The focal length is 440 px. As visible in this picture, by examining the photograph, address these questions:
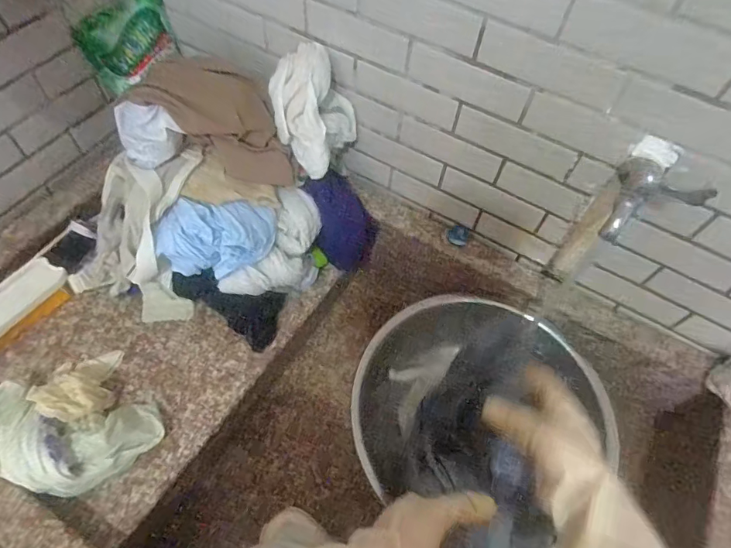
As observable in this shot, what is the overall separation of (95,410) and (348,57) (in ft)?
1.749

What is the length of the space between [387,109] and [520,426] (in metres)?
0.431

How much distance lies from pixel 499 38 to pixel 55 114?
63.6cm

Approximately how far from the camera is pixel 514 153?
0.551 metres

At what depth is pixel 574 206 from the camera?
553 mm

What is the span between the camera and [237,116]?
0.582m

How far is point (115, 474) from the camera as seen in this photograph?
51.1cm

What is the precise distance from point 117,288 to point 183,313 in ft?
0.342

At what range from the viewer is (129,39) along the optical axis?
698 millimetres

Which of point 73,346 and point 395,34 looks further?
point 73,346

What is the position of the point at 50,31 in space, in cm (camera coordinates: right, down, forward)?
(-42.9, -33.1, 60.5)

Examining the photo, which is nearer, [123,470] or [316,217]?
[123,470]

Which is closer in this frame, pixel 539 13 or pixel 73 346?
pixel 539 13

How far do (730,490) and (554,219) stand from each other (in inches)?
14.72

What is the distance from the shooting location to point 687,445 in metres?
0.640

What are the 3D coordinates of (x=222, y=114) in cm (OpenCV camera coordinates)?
(-18.7, -20.8, 58.1)

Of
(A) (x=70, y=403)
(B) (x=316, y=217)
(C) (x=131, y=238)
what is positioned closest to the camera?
(A) (x=70, y=403)

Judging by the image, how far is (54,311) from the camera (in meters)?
0.631

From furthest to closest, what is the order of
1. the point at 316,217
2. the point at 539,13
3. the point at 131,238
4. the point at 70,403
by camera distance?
the point at 316,217 → the point at 131,238 → the point at 70,403 → the point at 539,13

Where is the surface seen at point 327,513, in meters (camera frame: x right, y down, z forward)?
(-0.056, 0.350, 0.649)

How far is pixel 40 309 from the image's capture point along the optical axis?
24.52 inches

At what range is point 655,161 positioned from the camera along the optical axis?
46.2 centimetres

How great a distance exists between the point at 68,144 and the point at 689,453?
1042mm
